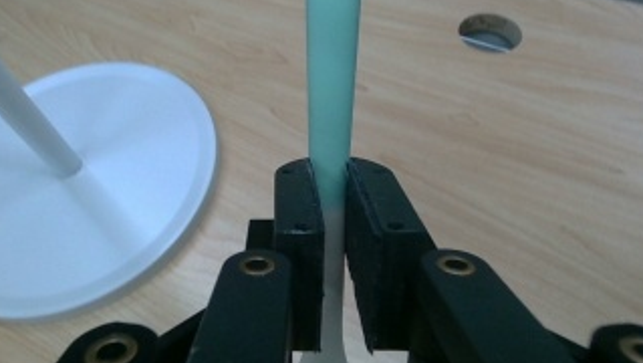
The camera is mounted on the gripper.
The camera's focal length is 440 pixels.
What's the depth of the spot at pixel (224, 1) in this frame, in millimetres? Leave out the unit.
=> 403
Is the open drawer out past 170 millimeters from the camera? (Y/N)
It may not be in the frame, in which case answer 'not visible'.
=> not visible
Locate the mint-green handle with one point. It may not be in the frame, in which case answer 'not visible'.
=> (333, 37)
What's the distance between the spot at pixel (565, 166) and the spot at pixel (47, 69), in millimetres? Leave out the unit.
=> 412
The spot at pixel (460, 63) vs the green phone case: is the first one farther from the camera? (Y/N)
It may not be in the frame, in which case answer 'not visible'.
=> not visible
